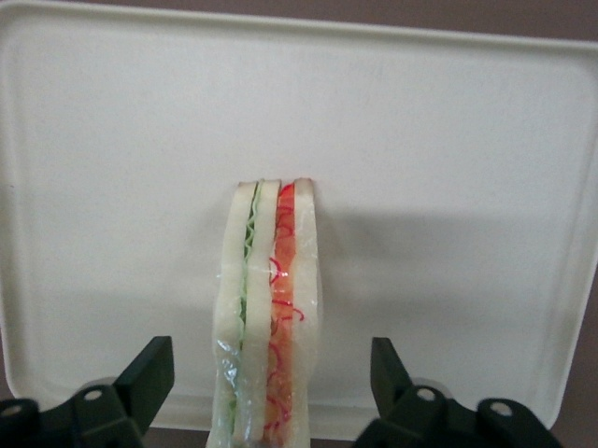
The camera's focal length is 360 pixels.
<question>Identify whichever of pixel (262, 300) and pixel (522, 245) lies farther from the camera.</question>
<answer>Pixel (522, 245)</answer>
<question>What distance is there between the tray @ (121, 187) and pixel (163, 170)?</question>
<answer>29 mm</answer>
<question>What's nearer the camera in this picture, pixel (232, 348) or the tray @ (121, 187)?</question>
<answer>Pixel (232, 348)</answer>
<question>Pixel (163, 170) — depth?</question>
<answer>224 mm</answer>
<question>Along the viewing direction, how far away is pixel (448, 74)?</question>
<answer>211 mm</answer>
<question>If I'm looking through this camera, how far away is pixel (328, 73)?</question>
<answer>211 mm</answer>
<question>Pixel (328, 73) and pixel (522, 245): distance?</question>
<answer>164 mm</answer>
